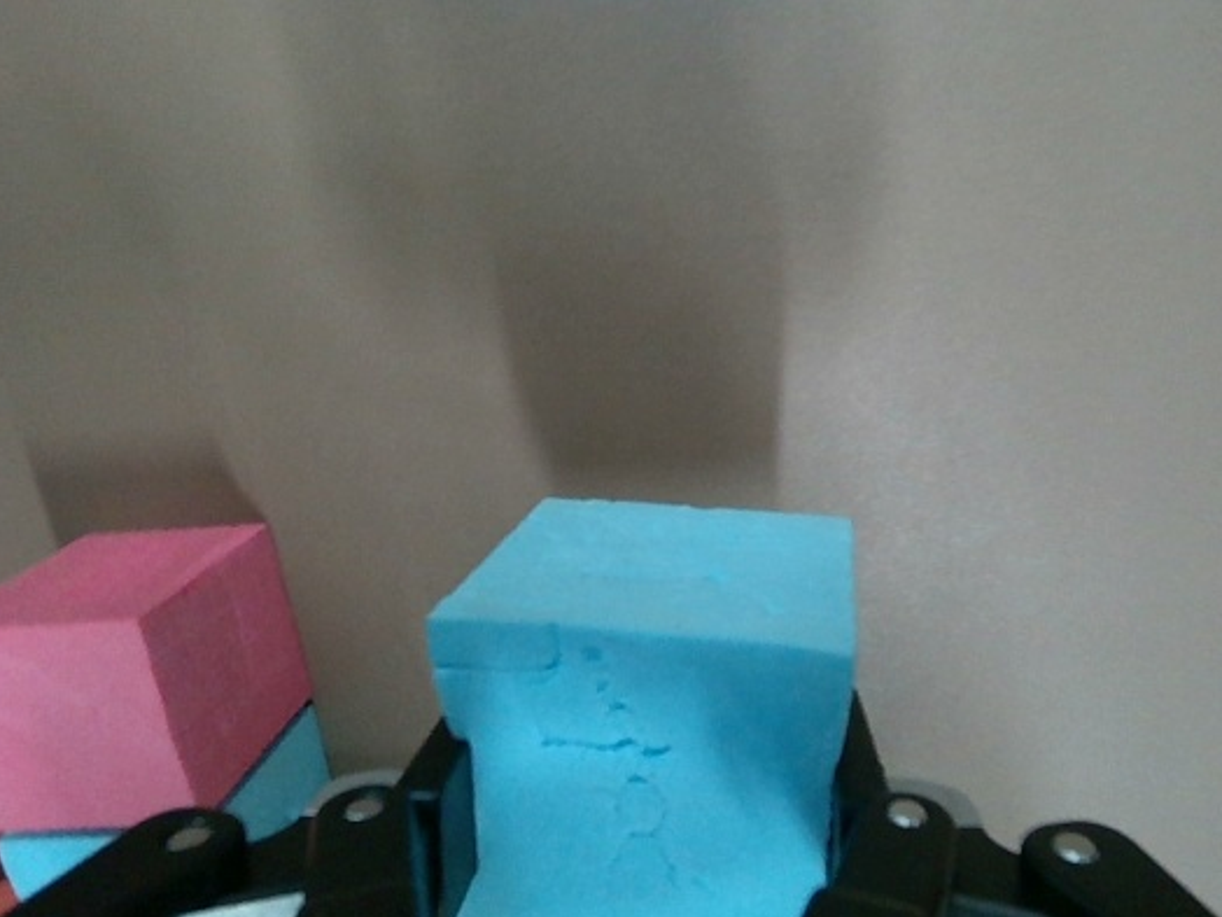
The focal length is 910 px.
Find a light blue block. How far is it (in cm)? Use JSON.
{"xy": [644, 663], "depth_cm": 12.4}
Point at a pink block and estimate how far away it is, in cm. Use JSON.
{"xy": [136, 670], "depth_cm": 21.8}
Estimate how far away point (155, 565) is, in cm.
24.7
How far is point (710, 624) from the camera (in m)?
0.127
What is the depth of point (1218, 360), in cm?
24.0
